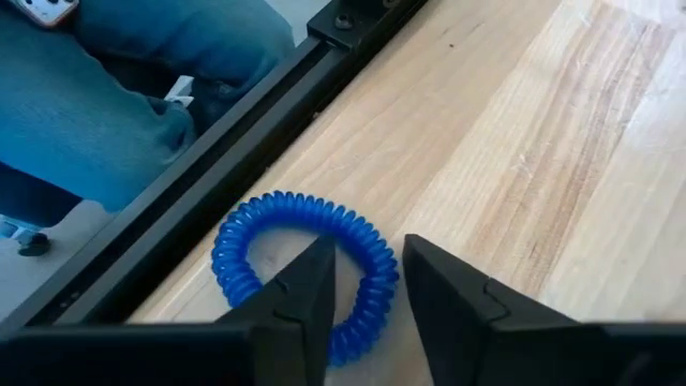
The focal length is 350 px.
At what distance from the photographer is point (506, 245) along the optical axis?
3.80 inches

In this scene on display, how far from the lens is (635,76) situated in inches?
4.63

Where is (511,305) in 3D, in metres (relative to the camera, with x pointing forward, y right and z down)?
(0.064, 0.031, 0.021)

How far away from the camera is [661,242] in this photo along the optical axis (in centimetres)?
9.6

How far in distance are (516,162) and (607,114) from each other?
1.47 inches

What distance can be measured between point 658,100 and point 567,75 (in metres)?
0.029

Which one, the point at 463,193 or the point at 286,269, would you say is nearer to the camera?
the point at 286,269

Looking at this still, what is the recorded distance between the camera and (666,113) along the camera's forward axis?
0.367ft

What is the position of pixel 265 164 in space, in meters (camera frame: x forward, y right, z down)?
(0.110, -0.024, -0.008)

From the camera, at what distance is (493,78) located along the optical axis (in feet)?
0.386

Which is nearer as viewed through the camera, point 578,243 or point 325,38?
point 578,243

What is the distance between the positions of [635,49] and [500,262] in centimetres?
9.6

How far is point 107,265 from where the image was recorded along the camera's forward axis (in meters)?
0.096

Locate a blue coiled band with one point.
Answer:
[289,204]

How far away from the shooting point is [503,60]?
12.0 cm

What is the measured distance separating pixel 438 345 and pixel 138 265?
8.2 centimetres

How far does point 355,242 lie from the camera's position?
0.308 ft

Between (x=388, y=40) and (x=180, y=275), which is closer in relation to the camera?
(x=180, y=275)
